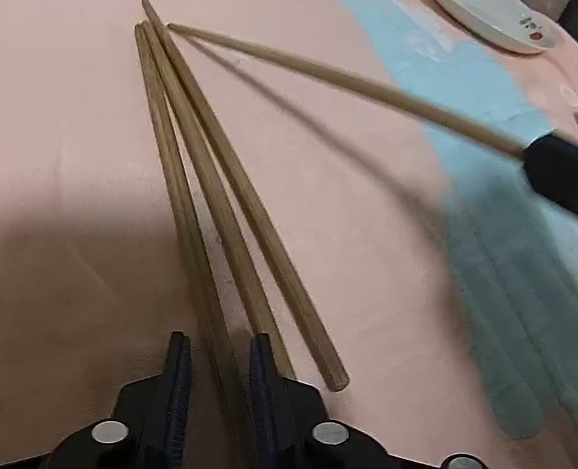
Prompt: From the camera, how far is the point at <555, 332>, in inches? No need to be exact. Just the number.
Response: 8

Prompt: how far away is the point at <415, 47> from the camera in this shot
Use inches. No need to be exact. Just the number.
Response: 13

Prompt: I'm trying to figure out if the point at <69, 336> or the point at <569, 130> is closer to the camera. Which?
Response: point at <69, 336>

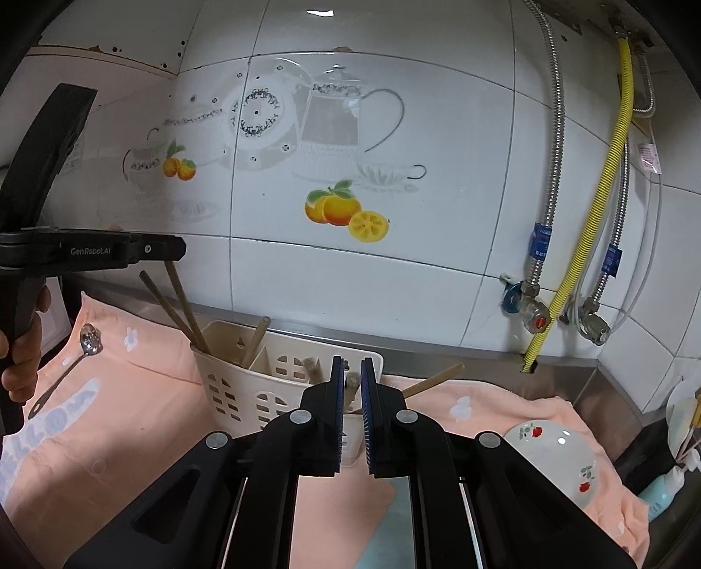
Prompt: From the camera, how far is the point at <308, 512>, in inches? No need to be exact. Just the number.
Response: 9

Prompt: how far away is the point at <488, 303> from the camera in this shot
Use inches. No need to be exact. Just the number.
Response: 13

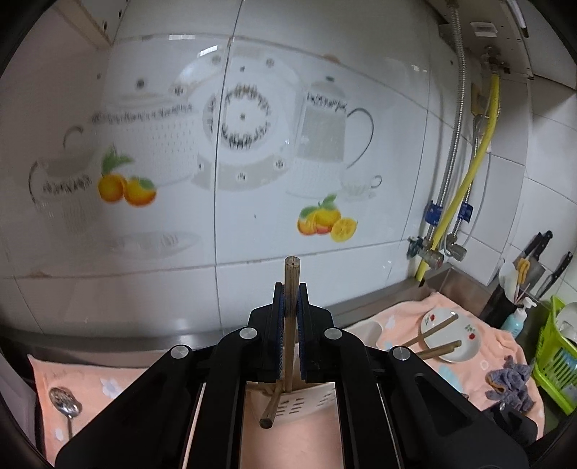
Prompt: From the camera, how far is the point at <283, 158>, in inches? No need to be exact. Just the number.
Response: 9

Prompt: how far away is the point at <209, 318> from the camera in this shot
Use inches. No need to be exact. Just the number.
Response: 11

